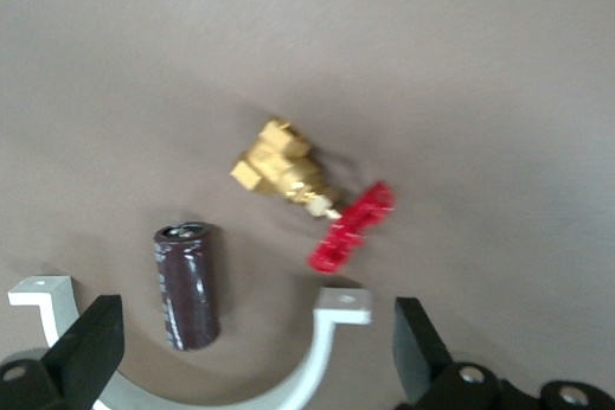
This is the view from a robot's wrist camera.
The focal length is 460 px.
**Question:** How far from the camera would you say the white arc bracket is? Tell me briefly.
**Answer:** Around 24.2 centimetres.

**Question:** In the eye-in-hand camera, how far vertically is the white arc bracket from the gripper's approach line? Tell me briefly.
**Answer:** 6.4 centimetres down in the wrist view.

**Question:** What is the current distance between the fingertips and the dark brown capacitor? Tell me briefly.
**Answer:** Around 8.2 centimetres to the dark brown capacitor.

**Question:** How far to the left or right of where the gripper is pointing is the white arc bracket? Tell me briefly.
**Answer:** Approximately 1.8 centimetres right.

